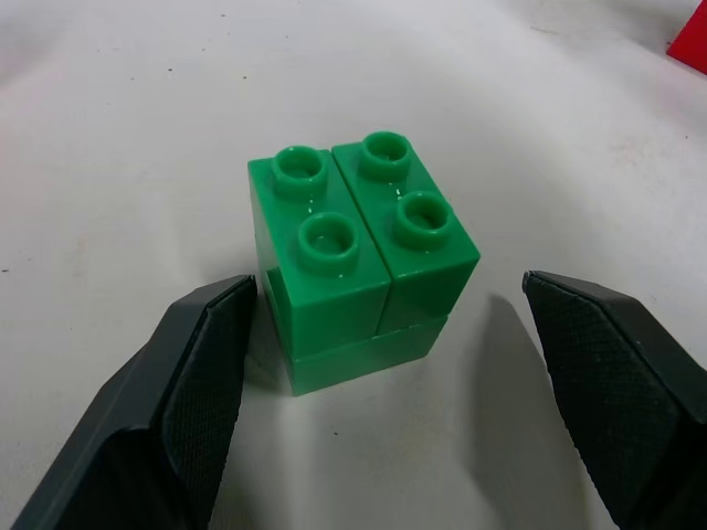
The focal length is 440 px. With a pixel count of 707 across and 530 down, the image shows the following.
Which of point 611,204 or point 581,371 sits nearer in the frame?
point 581,371

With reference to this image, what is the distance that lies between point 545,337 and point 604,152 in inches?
3.76

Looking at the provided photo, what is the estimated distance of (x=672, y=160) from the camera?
15.3 cm

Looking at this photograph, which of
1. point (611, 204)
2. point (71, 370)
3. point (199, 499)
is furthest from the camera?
point (611, 204)

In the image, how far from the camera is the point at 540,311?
0.091 meters

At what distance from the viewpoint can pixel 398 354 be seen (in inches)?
3.56

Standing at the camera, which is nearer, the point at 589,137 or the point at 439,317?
the point at 439,317

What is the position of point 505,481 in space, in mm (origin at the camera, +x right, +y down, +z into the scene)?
(30, 43, 85)

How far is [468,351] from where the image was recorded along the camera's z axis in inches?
3.96

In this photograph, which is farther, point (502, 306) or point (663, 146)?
point (663, 146)

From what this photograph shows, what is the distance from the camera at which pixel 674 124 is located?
0.545 feet

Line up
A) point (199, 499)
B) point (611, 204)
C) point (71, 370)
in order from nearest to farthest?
point (199, 499), point (71, 370), point (611, 204)

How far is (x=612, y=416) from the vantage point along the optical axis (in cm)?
6.8

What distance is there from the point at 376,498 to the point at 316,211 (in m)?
0.055

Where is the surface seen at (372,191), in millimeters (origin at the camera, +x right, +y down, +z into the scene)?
(4, -14, 84)

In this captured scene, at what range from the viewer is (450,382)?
96 mm

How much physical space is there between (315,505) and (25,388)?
0.204 feet

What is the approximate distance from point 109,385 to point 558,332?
0.078 m

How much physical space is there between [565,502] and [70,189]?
139 millimetres

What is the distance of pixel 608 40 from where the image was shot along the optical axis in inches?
7.94

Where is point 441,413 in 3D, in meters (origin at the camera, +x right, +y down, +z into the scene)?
(0.018, 0.031, 0.092)

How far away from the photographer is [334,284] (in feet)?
0.232
